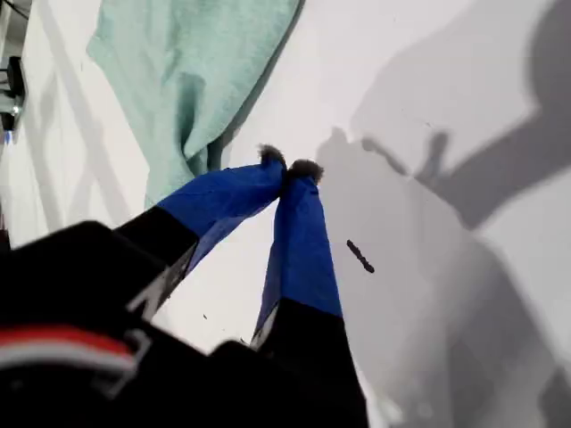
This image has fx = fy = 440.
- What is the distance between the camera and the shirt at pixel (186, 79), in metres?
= 0.260
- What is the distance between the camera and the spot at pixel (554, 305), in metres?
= 0.144
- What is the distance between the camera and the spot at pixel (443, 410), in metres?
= 0.173
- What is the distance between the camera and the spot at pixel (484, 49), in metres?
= 0.157
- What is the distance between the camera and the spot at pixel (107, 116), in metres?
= 0.385
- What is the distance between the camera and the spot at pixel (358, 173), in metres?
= 0.197
